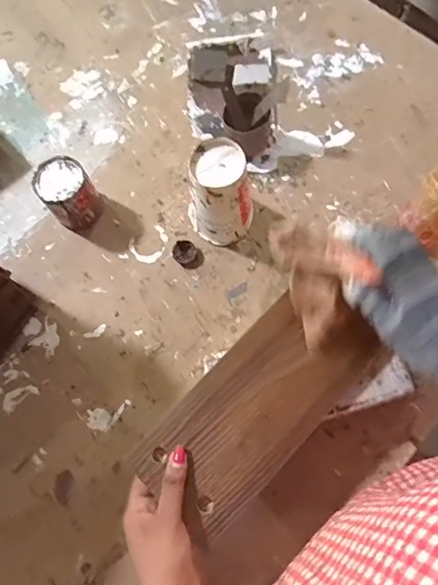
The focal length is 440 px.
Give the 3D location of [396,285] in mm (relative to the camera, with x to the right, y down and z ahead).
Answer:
(151, -6, 378)

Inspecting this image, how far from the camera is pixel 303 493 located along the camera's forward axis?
486mm

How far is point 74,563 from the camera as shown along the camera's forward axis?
0.47m

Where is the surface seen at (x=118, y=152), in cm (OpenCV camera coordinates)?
(-14.4, -20.1, 63.9)

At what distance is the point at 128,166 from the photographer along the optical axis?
0.63 m

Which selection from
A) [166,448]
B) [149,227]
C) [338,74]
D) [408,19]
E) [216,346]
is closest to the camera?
[166,448]

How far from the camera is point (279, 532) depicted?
47.6 centimetres

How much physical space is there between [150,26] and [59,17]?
15.0 cm

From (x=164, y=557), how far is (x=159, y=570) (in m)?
0.01

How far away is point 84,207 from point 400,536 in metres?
0.48

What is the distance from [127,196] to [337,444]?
41.5 cm

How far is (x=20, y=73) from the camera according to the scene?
0.69m

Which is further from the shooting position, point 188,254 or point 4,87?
point 4,87

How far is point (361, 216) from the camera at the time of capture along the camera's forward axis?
23.13 inches

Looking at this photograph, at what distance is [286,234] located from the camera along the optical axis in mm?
436

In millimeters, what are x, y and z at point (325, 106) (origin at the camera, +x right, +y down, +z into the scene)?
(154, -268, 642)

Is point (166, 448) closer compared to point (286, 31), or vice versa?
point (166, 448)

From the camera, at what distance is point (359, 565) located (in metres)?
0.23

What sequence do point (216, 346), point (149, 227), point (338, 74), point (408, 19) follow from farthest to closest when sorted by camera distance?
point (408, 19) → point (338, 74) → point (149, 227) → point (216, 346)

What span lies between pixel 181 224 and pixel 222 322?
5.74 inches

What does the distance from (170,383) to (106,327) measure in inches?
4.29

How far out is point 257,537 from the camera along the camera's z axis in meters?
0.48
